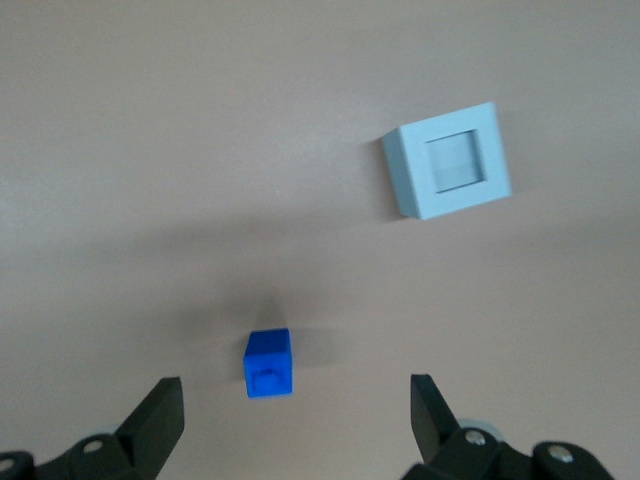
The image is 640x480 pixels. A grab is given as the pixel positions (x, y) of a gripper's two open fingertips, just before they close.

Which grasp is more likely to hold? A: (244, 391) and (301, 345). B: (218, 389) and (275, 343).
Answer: A

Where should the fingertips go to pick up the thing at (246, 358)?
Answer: [[238, 368], [301, 361]]

